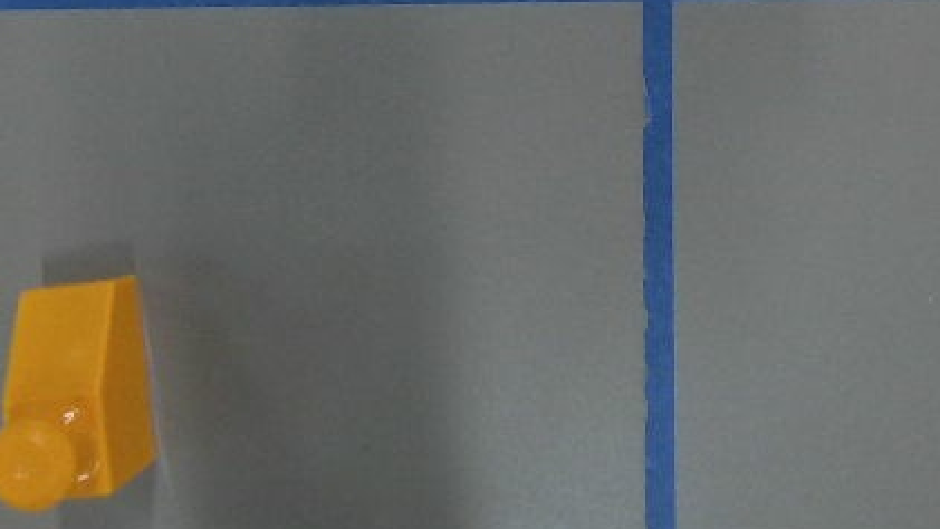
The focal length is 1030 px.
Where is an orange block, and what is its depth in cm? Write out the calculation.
Position in the image: (77, 438)
Opposite edges: (54, 286), (74, 497)
Size in the image = √((74 - 54)² + (497 - 286)²) = 212 px
Physical size ≈ 6.5 cm
Distance = focal length · physical size / size in the image = 1030 · 6.5 / 212 = 31.6 cm
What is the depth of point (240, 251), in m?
0.34
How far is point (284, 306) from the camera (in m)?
0.34
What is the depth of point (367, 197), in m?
0.34
